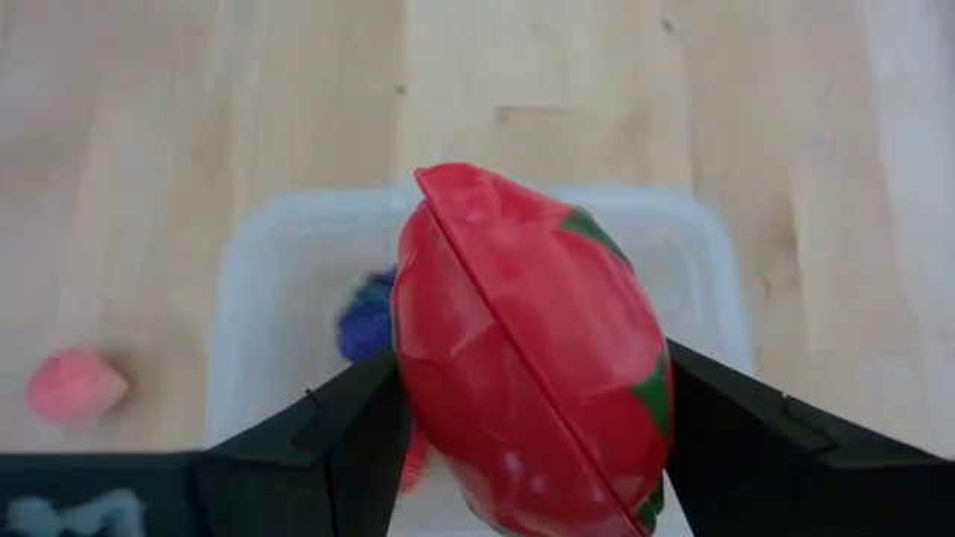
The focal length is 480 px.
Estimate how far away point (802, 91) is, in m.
0.241
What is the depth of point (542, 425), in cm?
6.8
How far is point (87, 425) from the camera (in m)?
0.196
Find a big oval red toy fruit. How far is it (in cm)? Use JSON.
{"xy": [531, 345], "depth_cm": 6.8}
